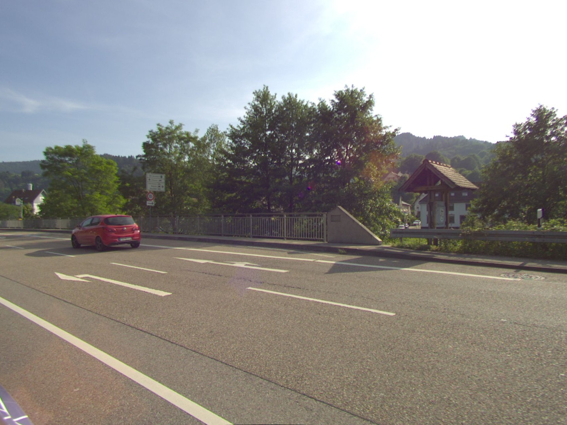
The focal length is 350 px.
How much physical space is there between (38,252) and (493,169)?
25510 millimetres

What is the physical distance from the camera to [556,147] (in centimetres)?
2092

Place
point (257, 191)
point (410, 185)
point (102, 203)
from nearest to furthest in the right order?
point (410, 185) < point (257, 191) < point (102, 203)

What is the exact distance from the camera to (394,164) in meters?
25.6

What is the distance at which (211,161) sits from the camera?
3095 cm

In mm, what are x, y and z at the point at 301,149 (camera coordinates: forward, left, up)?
(25701, -1266, 4404)

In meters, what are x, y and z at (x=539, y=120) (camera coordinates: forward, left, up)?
(22.01, -15.57, 5.44)

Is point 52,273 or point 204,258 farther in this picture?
point 204,258

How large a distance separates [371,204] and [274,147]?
24.9ft

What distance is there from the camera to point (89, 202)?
3850 cm

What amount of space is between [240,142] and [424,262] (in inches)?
807

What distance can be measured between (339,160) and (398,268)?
1662 centimetres

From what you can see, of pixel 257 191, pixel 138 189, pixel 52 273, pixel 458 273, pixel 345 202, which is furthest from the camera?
pixel 138 189

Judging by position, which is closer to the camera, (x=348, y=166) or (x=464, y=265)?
(x=464, y=265)

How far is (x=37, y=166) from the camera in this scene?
3873 cm

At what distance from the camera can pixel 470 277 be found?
7.56 meters

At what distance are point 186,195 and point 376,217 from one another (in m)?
16.2

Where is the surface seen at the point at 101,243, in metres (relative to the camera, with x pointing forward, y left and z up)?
(13.89, 7.26, -1.20)

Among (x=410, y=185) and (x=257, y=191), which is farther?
(x=257, y=191)

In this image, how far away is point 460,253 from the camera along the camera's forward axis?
10898mm

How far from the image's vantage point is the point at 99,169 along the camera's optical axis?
39.7m

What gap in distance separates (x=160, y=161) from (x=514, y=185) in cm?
3068

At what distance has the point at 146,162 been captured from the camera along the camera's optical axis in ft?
107
